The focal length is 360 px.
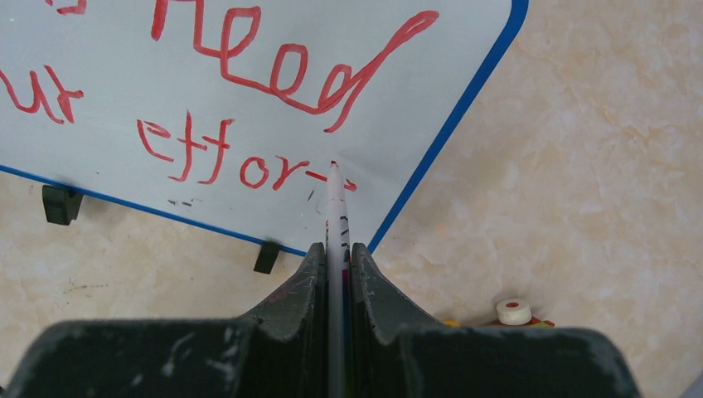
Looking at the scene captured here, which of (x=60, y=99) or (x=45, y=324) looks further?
(x=45, y=324)

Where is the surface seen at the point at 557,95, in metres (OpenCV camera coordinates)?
(0.185, -0.095, 0.320)

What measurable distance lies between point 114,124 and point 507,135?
0.29m

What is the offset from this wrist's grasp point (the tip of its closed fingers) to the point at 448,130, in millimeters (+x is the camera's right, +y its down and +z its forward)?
(50, -54, 20)

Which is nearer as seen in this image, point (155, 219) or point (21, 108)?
point (21, 108)

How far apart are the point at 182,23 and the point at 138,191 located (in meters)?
0.13

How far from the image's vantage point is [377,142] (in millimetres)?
180

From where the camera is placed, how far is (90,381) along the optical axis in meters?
0.03

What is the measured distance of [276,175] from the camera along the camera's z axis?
209mm

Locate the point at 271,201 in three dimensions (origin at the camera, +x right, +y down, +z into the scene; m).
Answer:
(-0.051, 0.000, 0.228)

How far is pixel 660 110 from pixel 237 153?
388 mm

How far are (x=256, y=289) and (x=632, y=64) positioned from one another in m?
0.40

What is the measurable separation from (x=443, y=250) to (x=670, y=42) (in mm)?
295

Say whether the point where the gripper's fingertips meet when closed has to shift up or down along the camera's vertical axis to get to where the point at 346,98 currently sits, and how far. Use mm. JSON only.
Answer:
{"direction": "up", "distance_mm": 68}

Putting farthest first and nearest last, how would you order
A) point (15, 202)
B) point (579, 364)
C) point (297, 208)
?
point (15, 202)
point (297, 208)
point (579, 364)

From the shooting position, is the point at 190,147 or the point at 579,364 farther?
the point at 190,147

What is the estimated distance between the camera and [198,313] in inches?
11.26

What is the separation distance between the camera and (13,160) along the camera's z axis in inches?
9.13

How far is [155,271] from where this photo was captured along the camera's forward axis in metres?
0.28

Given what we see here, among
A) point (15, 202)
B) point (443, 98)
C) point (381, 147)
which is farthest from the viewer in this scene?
point (15, 202)

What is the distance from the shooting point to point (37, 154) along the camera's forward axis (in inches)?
8.83

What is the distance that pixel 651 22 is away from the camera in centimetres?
33.1

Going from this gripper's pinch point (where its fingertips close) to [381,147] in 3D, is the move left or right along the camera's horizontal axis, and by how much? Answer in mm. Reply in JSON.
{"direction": "right", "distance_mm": 19}

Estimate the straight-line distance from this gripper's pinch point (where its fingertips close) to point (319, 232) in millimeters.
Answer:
98

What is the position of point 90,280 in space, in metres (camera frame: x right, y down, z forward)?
(-0.201, 0.061, 0.273)

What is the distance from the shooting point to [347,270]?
0.11m

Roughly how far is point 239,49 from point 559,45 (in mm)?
297
